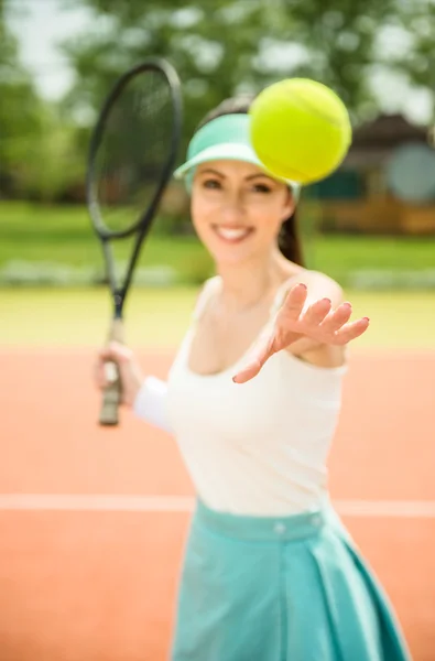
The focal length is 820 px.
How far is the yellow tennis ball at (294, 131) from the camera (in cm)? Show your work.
Opposite edges: (301, 78), (301, 185)
True span ~ 22.8 cm
Span in pixels = 185 - 78 = 107 px
Depth = focal length * true span / span in pixels = 820 * 22.8 / 107 = 174.7 cm
